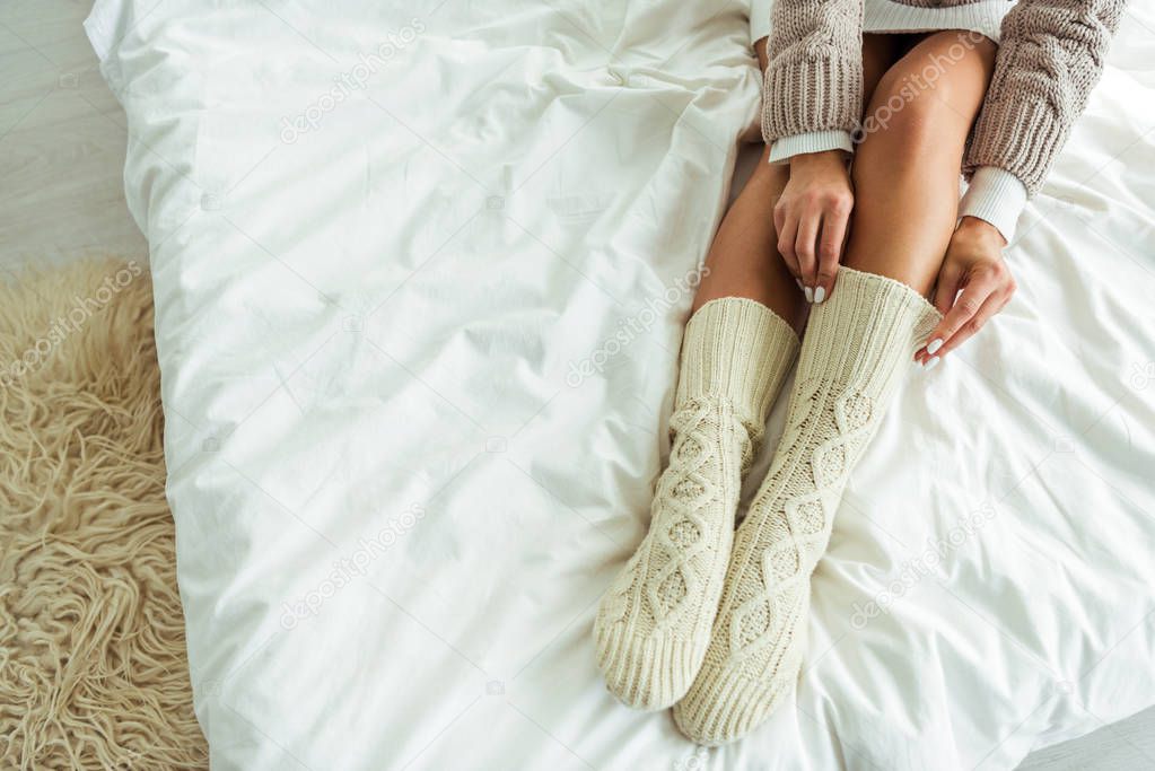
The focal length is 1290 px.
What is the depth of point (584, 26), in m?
1.590
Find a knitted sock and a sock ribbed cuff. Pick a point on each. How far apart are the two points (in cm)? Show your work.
Knitted sock: at (802, 500), depth ~ 120.3 cm
Sock ribbed cuff: at (865, 327), depth ~ 123.6 cm
Offset in the image plane ~ 17.5 cm
Depth offset = 123.6 - 120.3 = 3.3 cm
Total distance = sqrt(offset in the image plane**2 + depth offset**2) = sqrt(17.5**2 + 3.3**2) = 17.8 cm
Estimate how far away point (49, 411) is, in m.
1.499
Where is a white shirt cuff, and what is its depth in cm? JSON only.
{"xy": [810, 145], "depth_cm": 133.2}
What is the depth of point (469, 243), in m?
1.372
